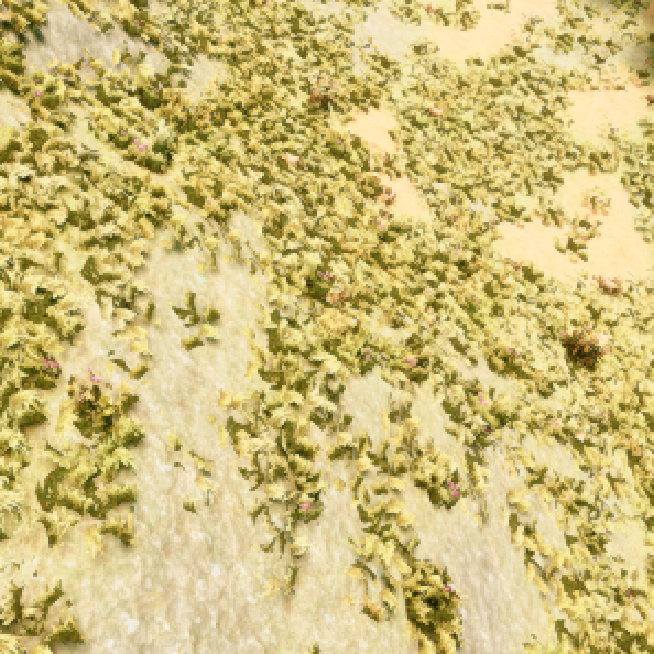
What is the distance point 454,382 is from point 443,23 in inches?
449

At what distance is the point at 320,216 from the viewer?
1145 centimetres

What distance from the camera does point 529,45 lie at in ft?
61.2

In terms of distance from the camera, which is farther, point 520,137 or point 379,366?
point 520,137

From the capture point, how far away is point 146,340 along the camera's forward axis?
7.03 metres

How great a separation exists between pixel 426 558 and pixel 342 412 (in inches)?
74.0

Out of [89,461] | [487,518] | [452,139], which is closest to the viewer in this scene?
[89,461]

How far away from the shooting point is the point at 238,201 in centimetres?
993

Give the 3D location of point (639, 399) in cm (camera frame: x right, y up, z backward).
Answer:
(593, -125, -1522)

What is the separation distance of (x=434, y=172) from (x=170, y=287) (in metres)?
9.72

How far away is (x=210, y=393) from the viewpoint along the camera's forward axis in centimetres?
744

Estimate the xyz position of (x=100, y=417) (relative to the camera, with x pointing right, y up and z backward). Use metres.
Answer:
(-1.99, -0.77, -6.10)

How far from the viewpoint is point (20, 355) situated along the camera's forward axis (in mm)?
5908

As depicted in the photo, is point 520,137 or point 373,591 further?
point 520,137

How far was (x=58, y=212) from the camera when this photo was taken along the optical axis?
7.10 meters

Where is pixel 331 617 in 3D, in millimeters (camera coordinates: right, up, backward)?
(-24, -2763, -7463)

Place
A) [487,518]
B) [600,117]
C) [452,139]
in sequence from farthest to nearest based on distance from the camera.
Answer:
[600,117], [452,139], [487,518]

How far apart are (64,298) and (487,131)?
1329 centimetres

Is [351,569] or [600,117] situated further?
[600,117]

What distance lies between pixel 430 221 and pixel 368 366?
5993 mm

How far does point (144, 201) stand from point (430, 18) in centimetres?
1347

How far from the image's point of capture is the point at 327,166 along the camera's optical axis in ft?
45.3

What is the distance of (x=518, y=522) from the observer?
10891 millimetres
